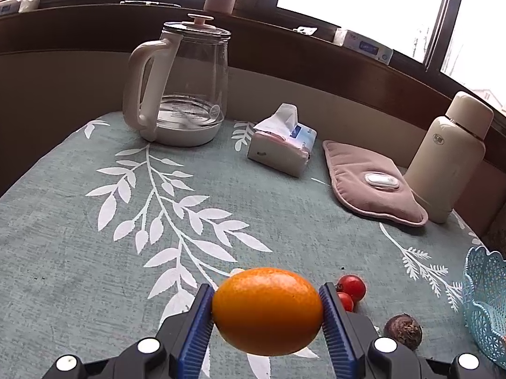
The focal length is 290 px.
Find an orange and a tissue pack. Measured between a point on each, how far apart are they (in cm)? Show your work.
Orange: pixel (265, 310), depth ≈ 10.0 cm
Tissue pack: pixel (281, 143), depth ≈ 43.2 cm
Gap across the image ≈ 14.7 cm
Depth gap = 43.2 - 10.0 = 33.2 cm
Total distance = sqrt(gap across the image^2 + depth gap^2) = sqrt(14.7^2 + 33.2^2) = 36.3 cm
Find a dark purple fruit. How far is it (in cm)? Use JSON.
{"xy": [403, 327], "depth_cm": 23.4}
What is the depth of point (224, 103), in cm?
46.7
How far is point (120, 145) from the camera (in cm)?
37.7
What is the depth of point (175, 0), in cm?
53.8
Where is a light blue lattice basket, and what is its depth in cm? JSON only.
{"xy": [492, 287], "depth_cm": 33.2}
